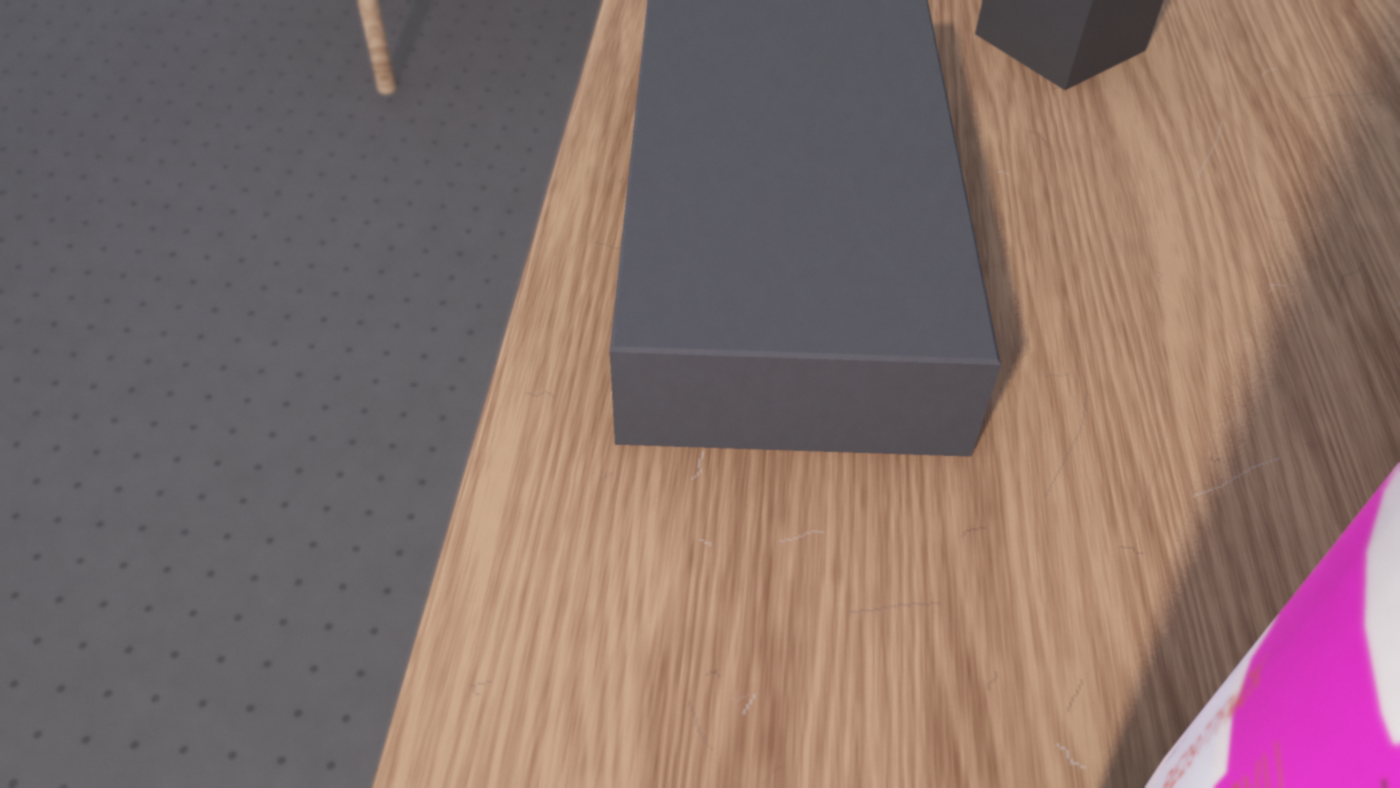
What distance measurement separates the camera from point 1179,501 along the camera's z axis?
0.24m

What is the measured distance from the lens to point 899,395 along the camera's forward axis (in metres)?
0.23

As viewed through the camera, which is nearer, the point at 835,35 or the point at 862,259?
the point at 862,259

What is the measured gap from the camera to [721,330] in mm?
224

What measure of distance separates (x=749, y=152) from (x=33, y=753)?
1119mm

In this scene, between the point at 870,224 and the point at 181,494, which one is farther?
the point at 181,494

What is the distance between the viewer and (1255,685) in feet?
0.38

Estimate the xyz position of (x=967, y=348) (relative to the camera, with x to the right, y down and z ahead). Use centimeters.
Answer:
(5.2, -0.9, 22.3)

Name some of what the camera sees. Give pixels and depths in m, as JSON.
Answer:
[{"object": "box", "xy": [798, 237], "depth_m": 0.243}]

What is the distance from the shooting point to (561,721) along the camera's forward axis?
0.665 feet

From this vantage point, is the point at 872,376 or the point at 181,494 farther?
the point at 181,494

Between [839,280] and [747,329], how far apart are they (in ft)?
0.08

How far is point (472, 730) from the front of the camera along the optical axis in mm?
201

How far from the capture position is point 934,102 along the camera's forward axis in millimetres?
277

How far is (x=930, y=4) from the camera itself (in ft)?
1.20

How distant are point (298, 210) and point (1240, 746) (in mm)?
1647

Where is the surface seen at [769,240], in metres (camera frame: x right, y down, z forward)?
(0.015, -0.033, 0.242)

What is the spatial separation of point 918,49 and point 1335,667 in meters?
0.23
